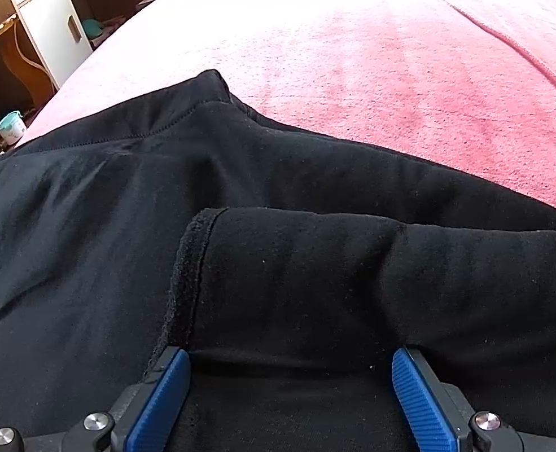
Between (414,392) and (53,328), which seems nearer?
(414,392)

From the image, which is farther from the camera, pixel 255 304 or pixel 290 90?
pixel 290 90

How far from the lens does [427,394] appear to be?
0.077 metres

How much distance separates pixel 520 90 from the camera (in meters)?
0.202

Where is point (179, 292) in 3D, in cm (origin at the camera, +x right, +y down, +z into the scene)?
(-3.3, 2.2, 11.1)

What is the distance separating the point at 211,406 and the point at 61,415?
7.2 cm

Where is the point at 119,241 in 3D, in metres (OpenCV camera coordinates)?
(-0.075, 0.006, 0.154)

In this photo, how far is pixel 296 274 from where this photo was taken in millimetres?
106

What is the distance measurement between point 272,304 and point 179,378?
1.49 inches

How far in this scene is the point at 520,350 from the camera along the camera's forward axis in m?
0.089

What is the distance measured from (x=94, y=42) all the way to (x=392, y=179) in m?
1.748

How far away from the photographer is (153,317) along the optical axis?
0.429ft

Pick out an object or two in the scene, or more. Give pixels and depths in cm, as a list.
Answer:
- white cabinet (47, 14): 93.8 cm
- pink bed cover (434, 51): 24.2 cm

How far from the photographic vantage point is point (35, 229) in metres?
0.171

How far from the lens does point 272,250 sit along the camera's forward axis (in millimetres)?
109

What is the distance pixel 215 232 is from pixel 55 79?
1.432 meters

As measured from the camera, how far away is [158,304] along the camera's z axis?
0.437ft

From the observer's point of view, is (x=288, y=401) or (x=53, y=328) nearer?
(x=288, y=401)
